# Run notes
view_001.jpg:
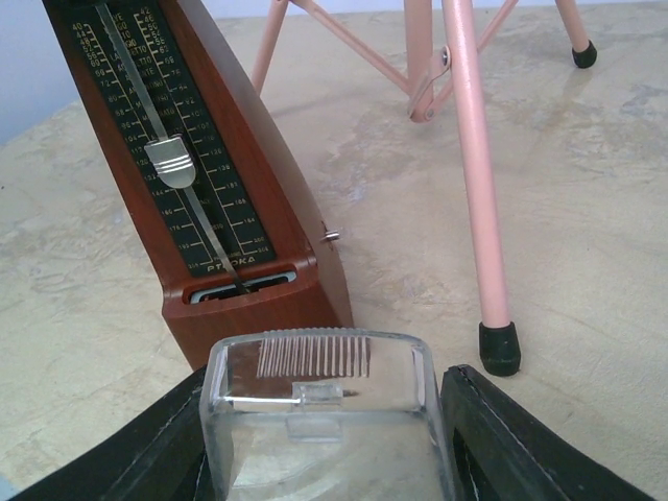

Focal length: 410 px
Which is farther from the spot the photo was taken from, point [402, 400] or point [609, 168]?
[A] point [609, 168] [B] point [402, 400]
[A] point [609, 168]
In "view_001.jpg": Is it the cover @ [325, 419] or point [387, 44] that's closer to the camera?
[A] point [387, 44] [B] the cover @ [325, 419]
[B] the cover @ [325, 419]
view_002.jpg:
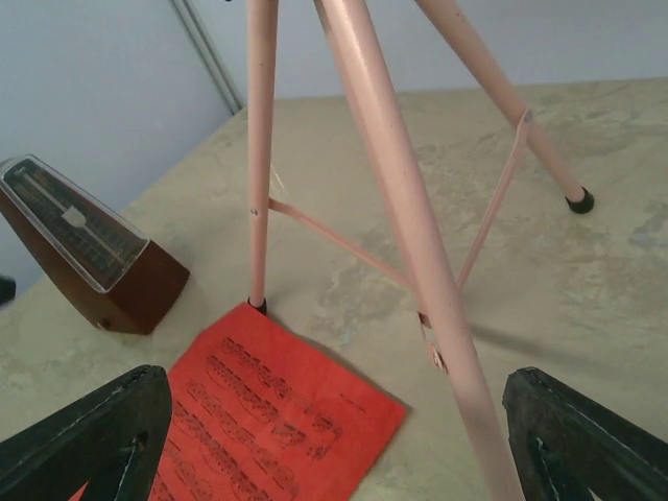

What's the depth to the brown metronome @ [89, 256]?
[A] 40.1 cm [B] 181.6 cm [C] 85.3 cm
[A] 40.1 cm
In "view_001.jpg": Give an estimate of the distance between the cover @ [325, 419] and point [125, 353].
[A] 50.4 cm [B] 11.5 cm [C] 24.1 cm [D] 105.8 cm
[C] 24.1 cm
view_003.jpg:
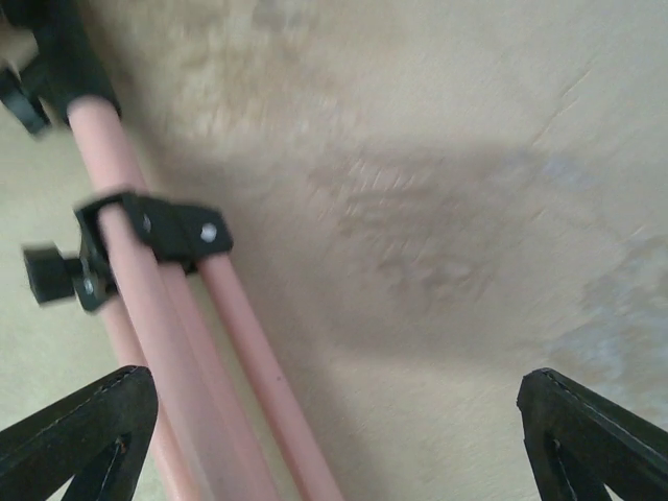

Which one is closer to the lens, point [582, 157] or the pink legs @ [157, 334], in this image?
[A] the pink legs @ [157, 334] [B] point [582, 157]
[A] the pink legs @ [157, 334]
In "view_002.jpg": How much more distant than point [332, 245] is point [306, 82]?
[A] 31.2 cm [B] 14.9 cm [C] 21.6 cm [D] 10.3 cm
[A] 31.2 cm
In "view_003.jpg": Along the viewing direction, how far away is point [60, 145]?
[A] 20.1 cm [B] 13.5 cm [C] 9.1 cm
[A] 20.1 cm
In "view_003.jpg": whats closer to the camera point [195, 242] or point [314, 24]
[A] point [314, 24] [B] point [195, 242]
[B] point [195, 242]
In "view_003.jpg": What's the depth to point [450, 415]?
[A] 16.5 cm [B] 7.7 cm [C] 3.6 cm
[A] 16.5 cm
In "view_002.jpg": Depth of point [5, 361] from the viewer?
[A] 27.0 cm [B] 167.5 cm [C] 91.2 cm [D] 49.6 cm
[D] 49.6 cm
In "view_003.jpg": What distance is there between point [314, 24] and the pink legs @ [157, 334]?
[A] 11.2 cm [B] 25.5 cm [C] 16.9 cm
[C] 16.9 cm
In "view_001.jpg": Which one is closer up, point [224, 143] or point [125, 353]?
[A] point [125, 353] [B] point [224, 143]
[B] point [224, 143]
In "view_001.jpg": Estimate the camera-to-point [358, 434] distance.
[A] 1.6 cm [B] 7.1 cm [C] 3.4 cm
[B] 7.1 cm
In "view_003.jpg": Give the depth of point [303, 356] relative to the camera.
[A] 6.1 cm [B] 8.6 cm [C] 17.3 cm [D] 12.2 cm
[C] 17.3 cm
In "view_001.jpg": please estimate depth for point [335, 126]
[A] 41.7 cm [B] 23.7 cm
[A] 41.7 cm
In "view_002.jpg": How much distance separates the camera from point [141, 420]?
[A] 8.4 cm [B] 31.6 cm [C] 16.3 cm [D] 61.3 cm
[A] 8.4 cm
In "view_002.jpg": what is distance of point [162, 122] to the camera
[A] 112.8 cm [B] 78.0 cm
[B] 78.0 cm
